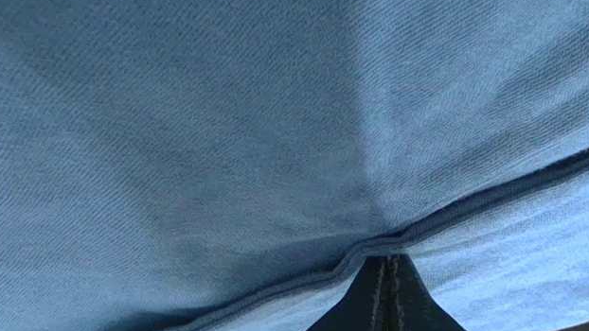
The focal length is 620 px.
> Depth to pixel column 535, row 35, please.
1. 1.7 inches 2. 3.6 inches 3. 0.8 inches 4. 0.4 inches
2
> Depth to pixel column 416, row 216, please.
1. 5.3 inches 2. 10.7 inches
1
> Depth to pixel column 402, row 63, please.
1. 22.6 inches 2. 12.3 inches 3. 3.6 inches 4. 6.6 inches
3
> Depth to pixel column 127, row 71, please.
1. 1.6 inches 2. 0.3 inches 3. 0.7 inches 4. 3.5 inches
4
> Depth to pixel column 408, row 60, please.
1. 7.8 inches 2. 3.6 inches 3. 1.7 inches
2
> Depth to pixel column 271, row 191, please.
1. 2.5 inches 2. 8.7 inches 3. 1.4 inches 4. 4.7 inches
4
